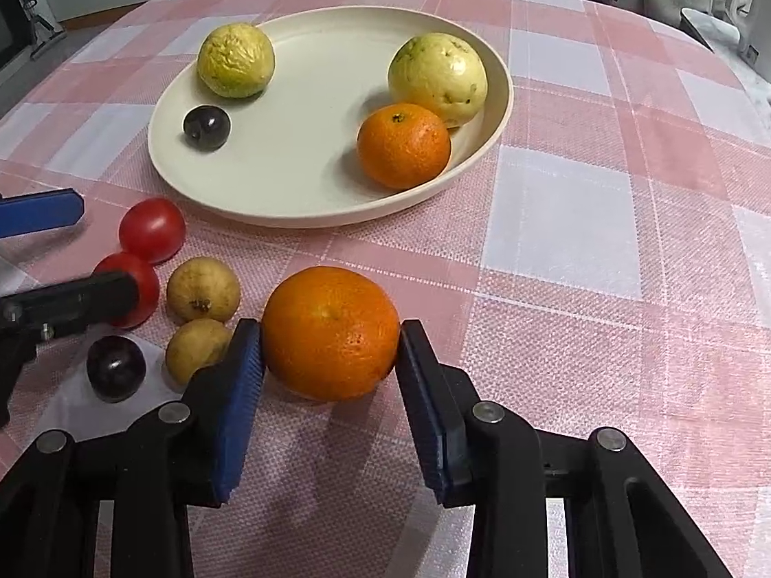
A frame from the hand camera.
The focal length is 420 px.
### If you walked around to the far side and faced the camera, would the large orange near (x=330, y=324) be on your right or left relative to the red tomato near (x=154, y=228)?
Left.

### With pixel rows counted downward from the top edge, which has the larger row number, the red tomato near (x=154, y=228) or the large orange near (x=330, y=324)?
The large orange.

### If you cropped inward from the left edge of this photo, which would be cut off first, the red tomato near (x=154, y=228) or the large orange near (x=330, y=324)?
The red tomato.

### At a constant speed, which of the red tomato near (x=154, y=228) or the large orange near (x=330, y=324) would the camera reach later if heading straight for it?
The red tomato.

